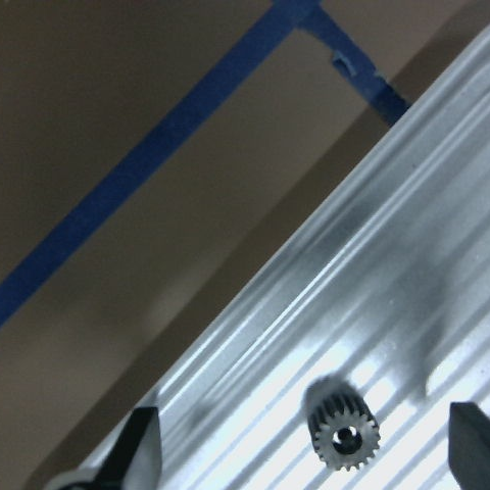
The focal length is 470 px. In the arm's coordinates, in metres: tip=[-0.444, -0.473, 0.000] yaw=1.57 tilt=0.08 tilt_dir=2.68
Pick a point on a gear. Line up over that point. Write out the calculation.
Gear: at (344, 429)
Going straight down, the gripper lands at: (301, 415)
Gap right in the picture ~ 0.013 m
Gap up in the picture ~ -0.001 m
Picture right, in the arm's axes = (cos(yaw), sin(yaw)) = (cos(1.57), sin(1.57)) = (0.001, 1.000)
Picture up, in the arm's axes = (-sin(yaw), cos(yaw)) = (-1.000, 0.001)
Move = gap right * picture right + gap up * picture up = 0.013 * (0.001, 1.000) + (-0.001) * (-1.000, 0.001) = (0.001, 0.013) m
Goal = tip + move = (-0.444, -0.473) + (0.001, 0.013) = (-0.443, -0.460) m
Length of the move = sqrt(0.001**2 + 0.013**2) = 0.013 m
Already lined up (within 0.02 m)? 0.013 < 0.02, so yes
